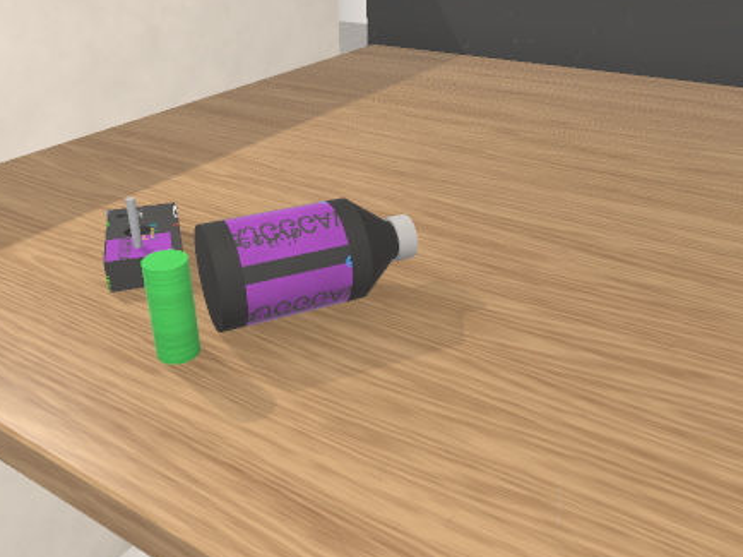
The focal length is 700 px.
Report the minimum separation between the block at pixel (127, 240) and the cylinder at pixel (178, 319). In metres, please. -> 0.071
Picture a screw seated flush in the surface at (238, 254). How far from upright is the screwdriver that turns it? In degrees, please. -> 43
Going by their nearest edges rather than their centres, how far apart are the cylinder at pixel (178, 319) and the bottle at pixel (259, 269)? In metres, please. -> 0.013
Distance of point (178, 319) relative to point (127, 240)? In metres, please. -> 0.127
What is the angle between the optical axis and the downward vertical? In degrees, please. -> 60
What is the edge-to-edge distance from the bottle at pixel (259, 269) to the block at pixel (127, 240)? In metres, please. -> 0.031
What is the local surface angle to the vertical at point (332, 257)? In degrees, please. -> 23
